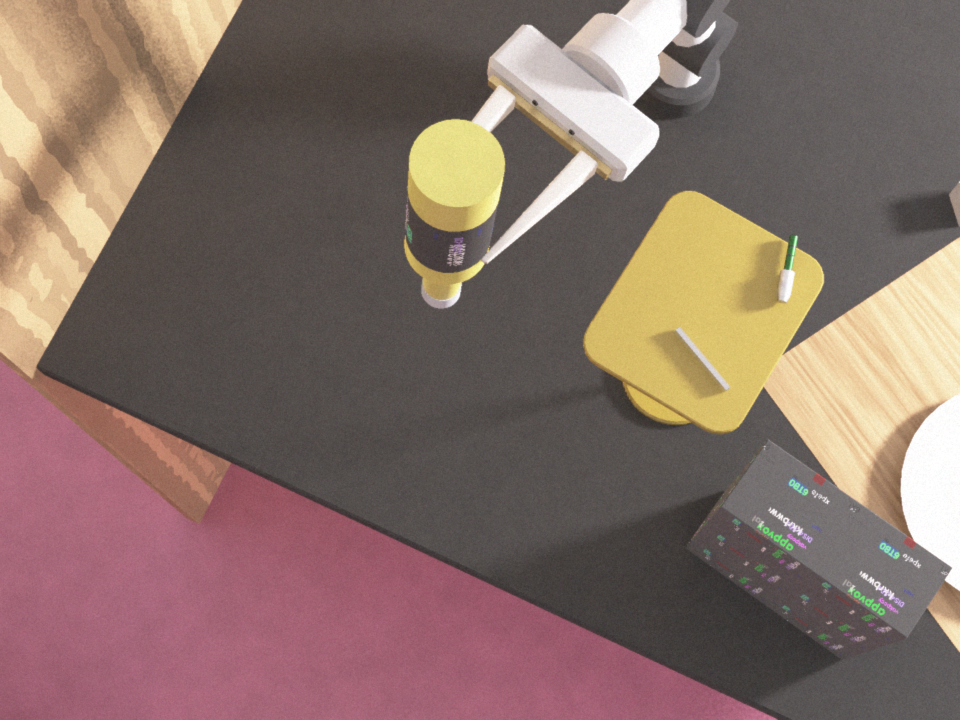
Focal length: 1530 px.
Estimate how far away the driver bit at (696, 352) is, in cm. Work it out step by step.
True span ≈ 5.9 cm
Endpoints: (676, 329), (727, 389)
Apparent span = √((727 − 676)² + (389 − 329)²) = 79 px
Depth = focal length × true span / apparent span = 1530 × 5.9 / 79 = 114.3 cm
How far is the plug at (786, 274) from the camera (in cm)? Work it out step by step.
True span ≈ 5.4 cm
Endpoints: (781, 302), (794, 235)
Apparent span = √((794 − 781)² + (302 − 235)²) = 68 px
Depth = focal length × true span / apparent span = 1530 × 5.4 / 68 = 121.5 cm
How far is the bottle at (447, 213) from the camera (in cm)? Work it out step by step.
True span ≈ 5.8 cm
Endpoints: (407, 205), (493, 222)
Apparent span = √((493 − 407)² + (222 − 205)²) = 88 px
Depth = focal length × true span / apparent span = 1530 × 5.8 / 88 = 100.8 cm
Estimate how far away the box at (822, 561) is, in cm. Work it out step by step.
True span ≈ 16.0 cm
Endpoints: (724, 493), (914, 625)
Apparent span = √((914 − 724)² + (625 − 493)²) = 231 px
Depth = focal length × true span / apparent span = 1530 × 16.0 / 231 = 106.0 cm
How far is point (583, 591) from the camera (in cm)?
128.7
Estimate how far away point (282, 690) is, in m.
2.061
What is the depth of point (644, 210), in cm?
137.6
